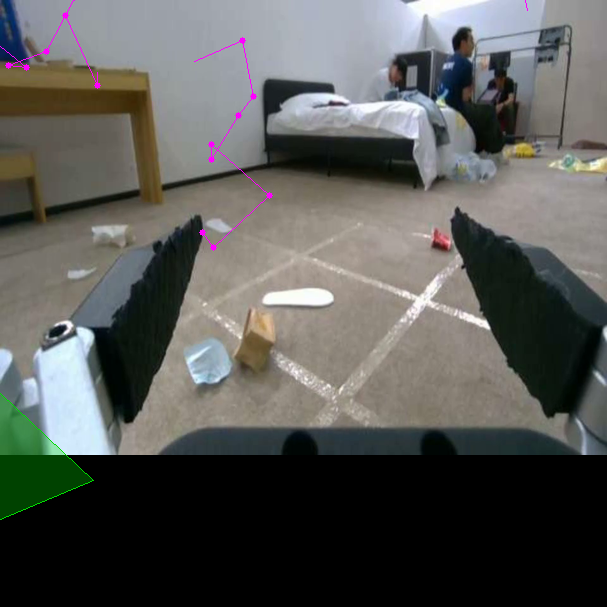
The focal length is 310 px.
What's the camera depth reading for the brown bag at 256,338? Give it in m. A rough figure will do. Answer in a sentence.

The brown bag at 256,338 is at a depth of 0.8 meters.

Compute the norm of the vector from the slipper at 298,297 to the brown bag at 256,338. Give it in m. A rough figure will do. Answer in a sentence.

The slipper at 298,297 and the brown bag at 256,338 sit about 0.4 meters from each other.

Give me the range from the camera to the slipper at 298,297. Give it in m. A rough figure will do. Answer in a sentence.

The depth of the slipper at 298,297 is 1.2 meters.

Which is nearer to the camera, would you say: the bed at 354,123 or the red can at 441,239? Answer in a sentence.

Between the red can at 441,239 and the bed at 354,123, the nearer to the camera turns out to be the red can.

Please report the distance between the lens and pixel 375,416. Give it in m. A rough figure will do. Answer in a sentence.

Measured from the camera, pixel 375,416 is 0.7 meters away.

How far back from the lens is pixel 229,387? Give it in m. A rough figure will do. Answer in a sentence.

The depth of pixel 229,387 is 0.8 meters.

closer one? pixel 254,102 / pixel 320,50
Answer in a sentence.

Out of pixel 254,102 and pixel 320,50, closest to the camera is pixel 254,102.

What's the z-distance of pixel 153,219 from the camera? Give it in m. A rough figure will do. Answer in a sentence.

The picture puts pixel 153,219 at a depth of 2.1 meters.

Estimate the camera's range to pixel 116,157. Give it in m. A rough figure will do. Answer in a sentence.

Pixel 116,157 has a depth from the camera of 2.6 meters.

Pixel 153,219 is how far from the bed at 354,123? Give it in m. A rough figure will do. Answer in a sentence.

The straight-line distance between the bed at 354,123 and pixel 153,219 is 1.9 meters.

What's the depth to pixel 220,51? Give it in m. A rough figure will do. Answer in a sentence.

Pixel 220,51 appears at a camera distance of 3.2 meters.

